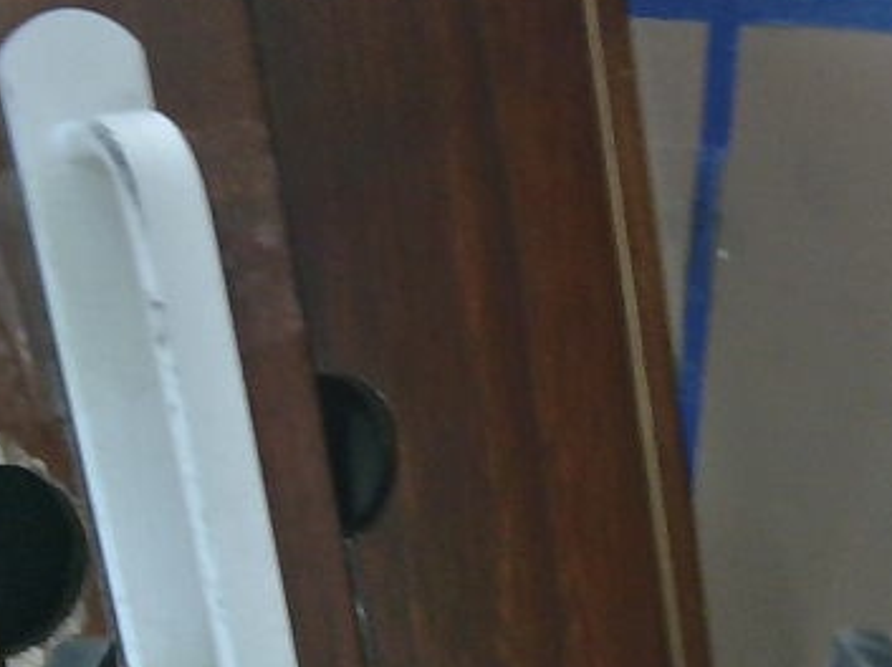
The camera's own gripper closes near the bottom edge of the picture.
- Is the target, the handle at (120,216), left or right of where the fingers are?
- left
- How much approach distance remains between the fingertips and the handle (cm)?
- 7.2 centimetres
